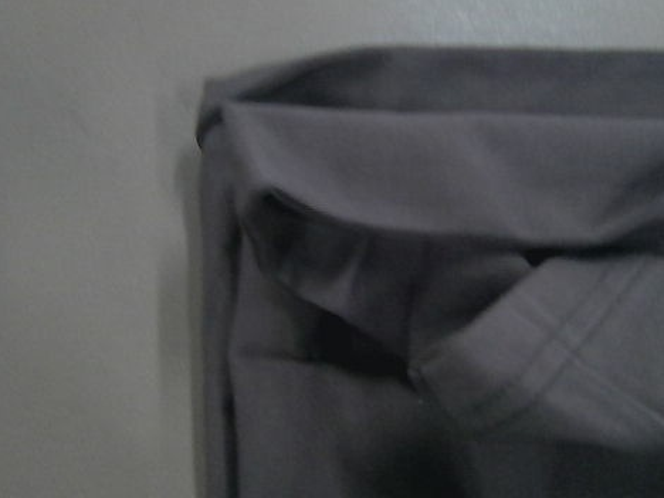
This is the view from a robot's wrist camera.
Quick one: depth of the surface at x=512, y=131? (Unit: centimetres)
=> 19.2 centimetres
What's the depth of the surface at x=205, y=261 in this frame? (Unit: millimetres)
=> 194 millimetres
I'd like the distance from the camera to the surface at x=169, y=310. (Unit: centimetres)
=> 19.5 centimetres
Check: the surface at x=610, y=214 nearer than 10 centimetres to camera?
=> no
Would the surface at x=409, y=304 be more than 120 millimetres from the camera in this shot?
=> yes
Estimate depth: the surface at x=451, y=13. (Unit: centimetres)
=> 22.9 centimetres
